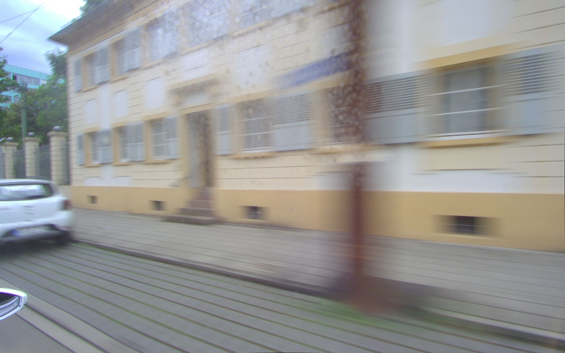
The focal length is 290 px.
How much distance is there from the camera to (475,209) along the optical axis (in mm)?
5214

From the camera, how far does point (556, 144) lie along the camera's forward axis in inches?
184

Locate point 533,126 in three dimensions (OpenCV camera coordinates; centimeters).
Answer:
(413, -87, 475)

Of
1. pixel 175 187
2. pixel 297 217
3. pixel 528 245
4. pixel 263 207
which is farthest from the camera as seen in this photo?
pixel 175 187

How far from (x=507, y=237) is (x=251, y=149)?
5845mm

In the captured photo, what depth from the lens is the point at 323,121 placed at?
22.5ft

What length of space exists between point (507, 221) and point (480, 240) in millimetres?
516

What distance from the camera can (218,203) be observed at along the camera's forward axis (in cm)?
836

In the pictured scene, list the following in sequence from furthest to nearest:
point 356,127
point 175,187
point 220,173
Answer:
point 175,187 → point 220,173 → point 356,127

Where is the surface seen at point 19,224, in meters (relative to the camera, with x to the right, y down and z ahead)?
(-4.78, 0.74, 5.25)

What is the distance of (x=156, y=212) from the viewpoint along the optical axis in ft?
32.5

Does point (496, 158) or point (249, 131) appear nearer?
point (496, 158)

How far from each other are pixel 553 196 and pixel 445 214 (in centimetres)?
157

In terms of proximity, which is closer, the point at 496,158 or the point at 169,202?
the point at 496,158

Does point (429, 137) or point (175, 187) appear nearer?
point (429, 137)

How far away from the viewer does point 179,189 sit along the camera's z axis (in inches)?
364

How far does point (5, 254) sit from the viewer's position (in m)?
6.03

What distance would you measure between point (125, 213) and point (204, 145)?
4015 millimetres

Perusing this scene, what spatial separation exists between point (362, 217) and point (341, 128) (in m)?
0.92

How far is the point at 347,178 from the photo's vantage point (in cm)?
302

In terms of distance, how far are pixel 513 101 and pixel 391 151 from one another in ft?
6.92

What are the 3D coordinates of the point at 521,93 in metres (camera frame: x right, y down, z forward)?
(3.97, -1.41, 4.80)

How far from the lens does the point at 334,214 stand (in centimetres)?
666
